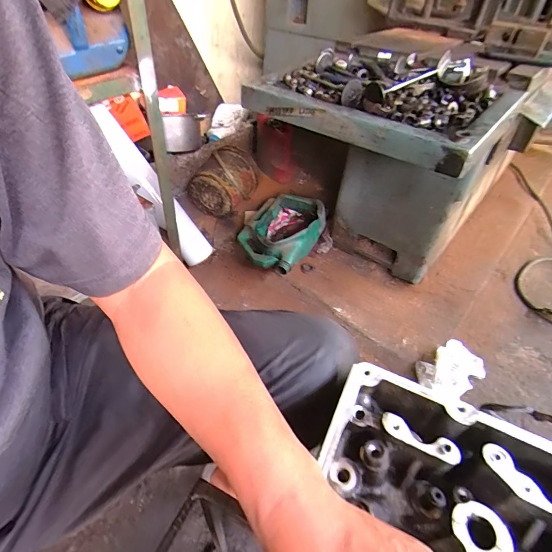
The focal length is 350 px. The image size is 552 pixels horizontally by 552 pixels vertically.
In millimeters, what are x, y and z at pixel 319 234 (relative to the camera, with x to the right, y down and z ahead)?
(149, -142, 1188)

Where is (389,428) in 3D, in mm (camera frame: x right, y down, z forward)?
(90, 121, 278)

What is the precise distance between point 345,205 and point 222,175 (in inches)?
16.42

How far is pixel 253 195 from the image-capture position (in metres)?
1.312

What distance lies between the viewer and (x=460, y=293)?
1.108m

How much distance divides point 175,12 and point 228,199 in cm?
64.6

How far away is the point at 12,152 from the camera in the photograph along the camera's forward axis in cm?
20.0

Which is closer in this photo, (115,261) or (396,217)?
(115,261)

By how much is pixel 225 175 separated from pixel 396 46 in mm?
617

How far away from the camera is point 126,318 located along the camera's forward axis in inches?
10.88

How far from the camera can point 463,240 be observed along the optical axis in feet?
4.471

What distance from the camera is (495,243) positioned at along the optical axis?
4.418 ft

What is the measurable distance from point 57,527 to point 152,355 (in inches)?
7.40

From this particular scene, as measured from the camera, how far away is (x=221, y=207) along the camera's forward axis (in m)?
1.243

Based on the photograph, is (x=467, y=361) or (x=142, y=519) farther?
(x=467, y=361)

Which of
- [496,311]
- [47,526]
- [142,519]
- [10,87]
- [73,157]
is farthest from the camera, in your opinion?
[496,311]

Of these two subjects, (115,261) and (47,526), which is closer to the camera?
(115,261)

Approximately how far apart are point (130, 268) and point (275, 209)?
1015 mm

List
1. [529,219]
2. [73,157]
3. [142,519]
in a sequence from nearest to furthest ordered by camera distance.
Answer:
[73,157] → [142,519] → [529,219]

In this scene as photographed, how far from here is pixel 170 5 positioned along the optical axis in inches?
44.83

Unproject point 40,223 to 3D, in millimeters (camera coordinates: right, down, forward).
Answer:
(-151, -33, 225)

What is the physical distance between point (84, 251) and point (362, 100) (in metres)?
0.482

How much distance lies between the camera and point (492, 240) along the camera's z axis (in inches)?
53.53
